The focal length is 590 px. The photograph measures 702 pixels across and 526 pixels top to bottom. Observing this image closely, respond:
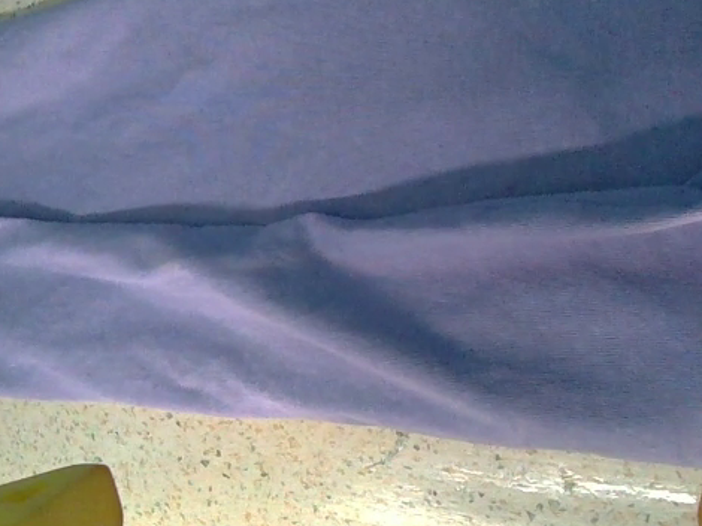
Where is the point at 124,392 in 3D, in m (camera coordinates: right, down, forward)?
(-0.102, 0.059, 0.271)

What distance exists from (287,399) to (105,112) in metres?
0.150

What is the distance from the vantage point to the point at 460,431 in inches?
7.36

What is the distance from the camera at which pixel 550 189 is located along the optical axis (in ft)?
0.563

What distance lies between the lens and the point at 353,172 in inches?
8.14

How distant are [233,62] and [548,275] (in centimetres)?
14.2

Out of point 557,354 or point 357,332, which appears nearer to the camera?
point 557,354

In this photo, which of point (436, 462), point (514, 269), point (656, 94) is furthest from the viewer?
point (436, 462)

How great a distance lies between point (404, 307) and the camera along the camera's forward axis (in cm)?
19.4

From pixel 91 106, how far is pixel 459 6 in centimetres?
17.1

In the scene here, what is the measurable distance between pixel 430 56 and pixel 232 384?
143 mm

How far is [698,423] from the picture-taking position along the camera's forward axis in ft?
0.491

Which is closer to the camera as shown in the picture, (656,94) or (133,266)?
(656,94)

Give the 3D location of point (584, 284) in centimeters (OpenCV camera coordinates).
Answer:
(6.9, 0.6, 16.7)

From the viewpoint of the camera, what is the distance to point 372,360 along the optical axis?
0.634ft

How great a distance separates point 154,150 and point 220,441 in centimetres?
12.6

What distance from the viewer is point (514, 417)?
17.3cm

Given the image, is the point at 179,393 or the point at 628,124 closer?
the point at 628,124

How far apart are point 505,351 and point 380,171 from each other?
7.4cm

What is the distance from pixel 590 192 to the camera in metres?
0.159

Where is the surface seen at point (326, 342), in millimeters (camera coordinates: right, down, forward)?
(-8, 27, 200)

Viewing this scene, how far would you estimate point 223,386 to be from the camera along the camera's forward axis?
0.778 feet

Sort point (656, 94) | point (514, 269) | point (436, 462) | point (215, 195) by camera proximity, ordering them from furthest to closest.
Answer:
point (215, 195)
point (436, 462)
point (514, 269)
point (656, 94)
